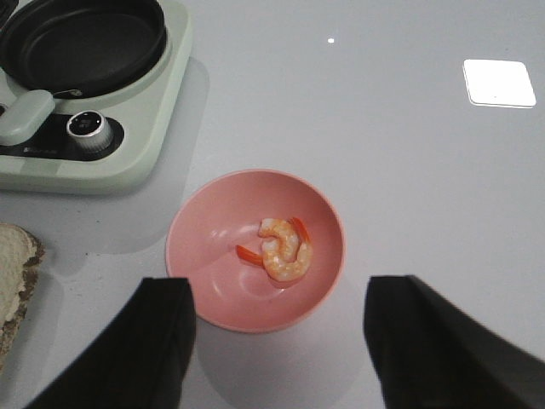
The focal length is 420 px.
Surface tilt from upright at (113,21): 88°
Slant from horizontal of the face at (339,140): 0°
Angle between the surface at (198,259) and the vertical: 29°
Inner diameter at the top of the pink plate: 12 cm
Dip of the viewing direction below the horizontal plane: 58°
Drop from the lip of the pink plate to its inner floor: 5 cm
